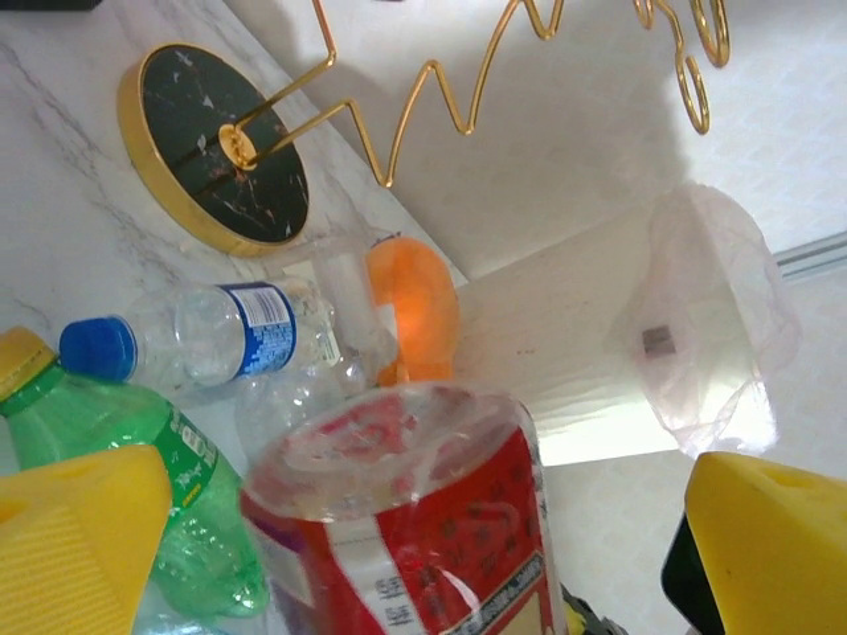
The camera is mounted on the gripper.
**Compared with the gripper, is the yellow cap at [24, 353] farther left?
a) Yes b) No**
a

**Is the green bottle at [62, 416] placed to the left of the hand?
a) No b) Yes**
b

